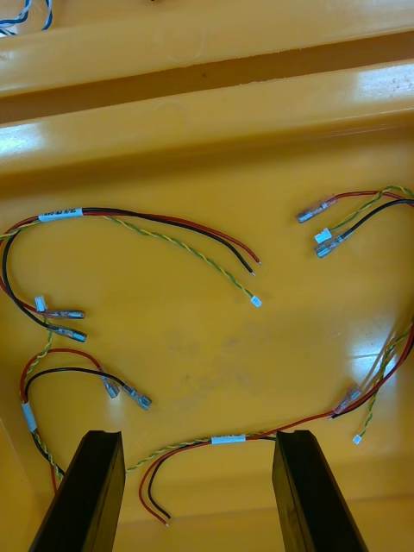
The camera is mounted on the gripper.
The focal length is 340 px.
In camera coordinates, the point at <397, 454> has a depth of 24.7 centimetres.
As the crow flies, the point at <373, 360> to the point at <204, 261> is 12.7 centimetres.
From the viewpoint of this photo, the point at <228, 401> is 22.6 centimetres away.
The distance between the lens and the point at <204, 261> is 19.1 centimetres.
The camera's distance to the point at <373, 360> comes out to 21.6 centimetres.
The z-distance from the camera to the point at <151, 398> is 22.4 centimetres.
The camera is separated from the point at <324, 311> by 20.3 centimetres.
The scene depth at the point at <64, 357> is 21.0 centimetres.
